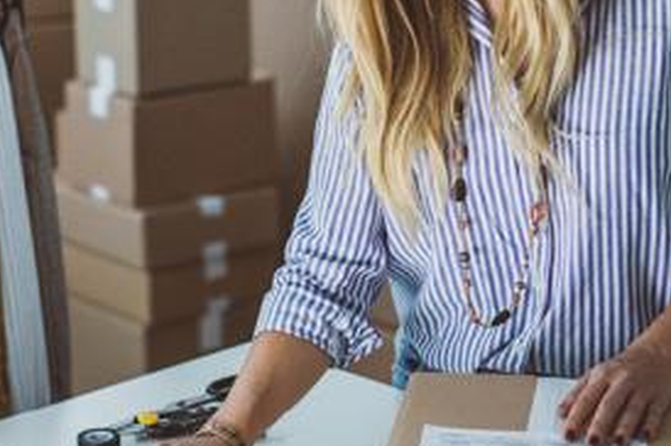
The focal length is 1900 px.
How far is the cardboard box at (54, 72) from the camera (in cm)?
409.4
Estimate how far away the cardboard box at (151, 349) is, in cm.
380.8
